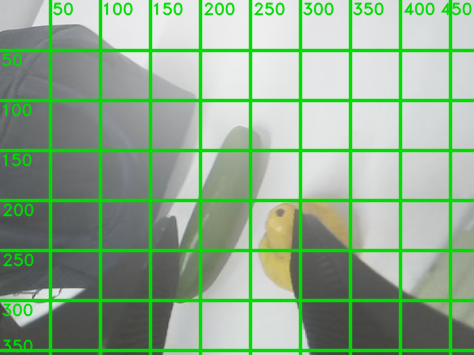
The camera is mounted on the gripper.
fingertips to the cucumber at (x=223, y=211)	8.4 in
